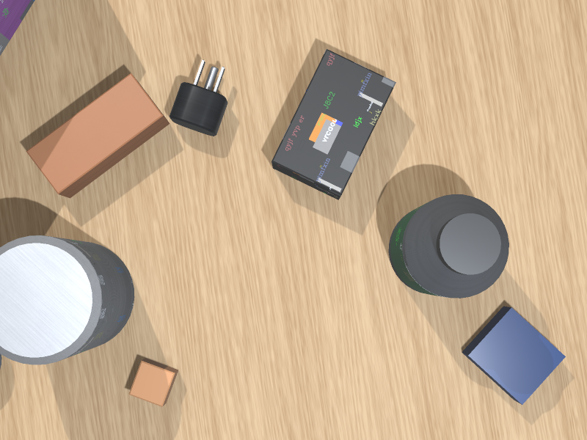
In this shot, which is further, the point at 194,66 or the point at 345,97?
the point at 194,66

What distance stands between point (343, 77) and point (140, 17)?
0.460ft

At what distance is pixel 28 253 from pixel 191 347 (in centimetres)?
15.2

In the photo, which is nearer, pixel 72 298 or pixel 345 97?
pixel 72 298

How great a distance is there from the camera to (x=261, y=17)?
0.68 metres

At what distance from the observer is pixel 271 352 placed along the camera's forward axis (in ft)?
2.20

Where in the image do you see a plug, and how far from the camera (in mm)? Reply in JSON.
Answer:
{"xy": [200, 104], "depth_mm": 646}

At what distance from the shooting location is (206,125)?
2.121 feet

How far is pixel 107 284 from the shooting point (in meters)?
0.58

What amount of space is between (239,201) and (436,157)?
126 mm

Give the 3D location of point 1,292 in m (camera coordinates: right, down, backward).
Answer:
(-0.148, 0.037, -0.551)

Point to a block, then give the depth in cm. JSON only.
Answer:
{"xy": [153, 382], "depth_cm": 64.9}

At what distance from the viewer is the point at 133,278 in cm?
67.3

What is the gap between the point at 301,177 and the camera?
2.111ft

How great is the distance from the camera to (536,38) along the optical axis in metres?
0.68

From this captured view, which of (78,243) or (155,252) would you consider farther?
(155,252)

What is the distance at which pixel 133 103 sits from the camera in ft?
2.11

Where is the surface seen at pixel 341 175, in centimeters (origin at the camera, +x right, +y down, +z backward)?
(2.8, -2.6, -63.2)

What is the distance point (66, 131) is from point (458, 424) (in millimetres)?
296
